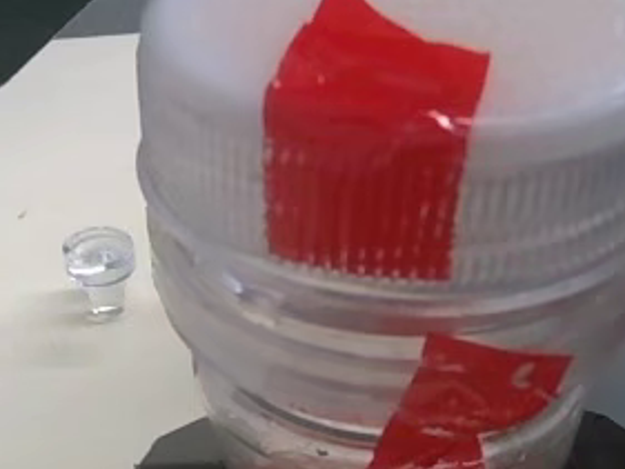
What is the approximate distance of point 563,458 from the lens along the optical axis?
0.212 feet

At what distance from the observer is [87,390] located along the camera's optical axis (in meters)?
0.312

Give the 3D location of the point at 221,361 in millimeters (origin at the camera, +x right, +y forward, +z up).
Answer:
(-6, 59, -9)

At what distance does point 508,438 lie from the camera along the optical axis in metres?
0.058

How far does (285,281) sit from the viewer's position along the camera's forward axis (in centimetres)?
5.3

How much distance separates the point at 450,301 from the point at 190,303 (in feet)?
0.057

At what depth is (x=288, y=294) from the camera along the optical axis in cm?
5.3

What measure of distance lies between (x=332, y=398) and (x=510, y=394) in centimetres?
1.2

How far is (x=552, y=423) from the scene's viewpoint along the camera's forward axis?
0.192ft

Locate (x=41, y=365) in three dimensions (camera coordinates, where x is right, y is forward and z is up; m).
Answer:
(-0.102, 0.323, -0.049)

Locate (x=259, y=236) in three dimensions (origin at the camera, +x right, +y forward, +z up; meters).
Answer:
(-0.003, 0.053, 0.000)

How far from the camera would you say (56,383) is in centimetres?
31.4

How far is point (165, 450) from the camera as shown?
7.3 centimetres

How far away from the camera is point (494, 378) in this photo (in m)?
0.056
